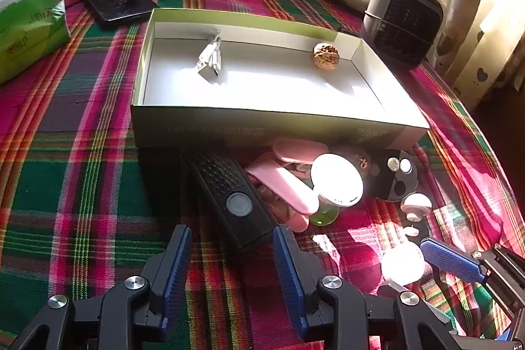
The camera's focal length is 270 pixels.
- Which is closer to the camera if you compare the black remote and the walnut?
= black remote
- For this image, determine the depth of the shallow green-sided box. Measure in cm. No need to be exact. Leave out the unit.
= 17
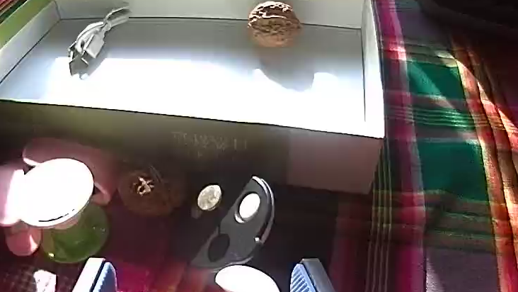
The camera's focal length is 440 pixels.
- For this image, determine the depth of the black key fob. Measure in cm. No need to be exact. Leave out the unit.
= 16
